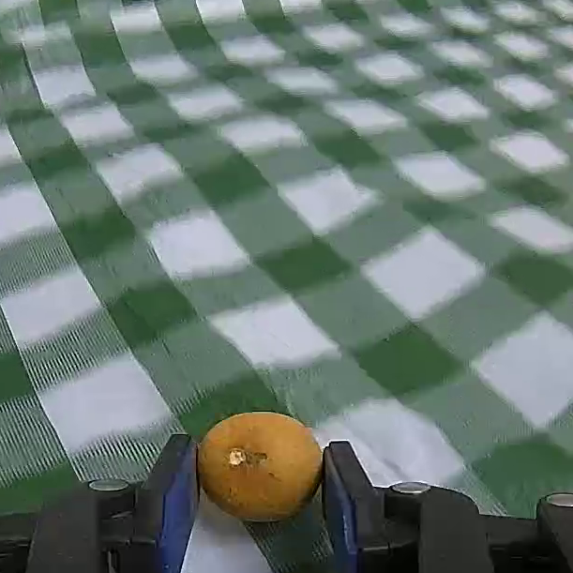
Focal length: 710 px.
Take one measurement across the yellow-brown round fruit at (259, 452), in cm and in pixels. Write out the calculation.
Actual size ≈ 2.2 cm
Opposite edges: (259, 412), (259, 520)
Size in the image = 520 − 412 = 108 px
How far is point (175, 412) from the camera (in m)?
0.190
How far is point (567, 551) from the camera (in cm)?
7.5
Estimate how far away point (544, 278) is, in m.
0.228
